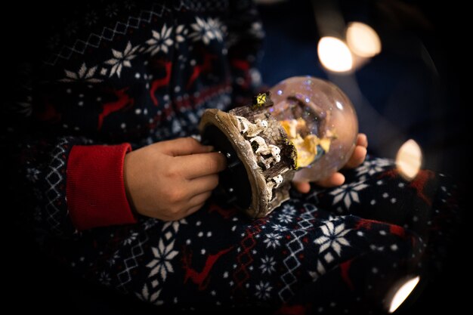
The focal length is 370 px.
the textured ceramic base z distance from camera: 26.3 cm.
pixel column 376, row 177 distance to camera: 32.8 cm.
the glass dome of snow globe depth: 31.0 cm.
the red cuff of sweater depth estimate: 30.7 cm.
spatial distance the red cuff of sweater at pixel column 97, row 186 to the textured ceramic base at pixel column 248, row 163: 13.2 cm.
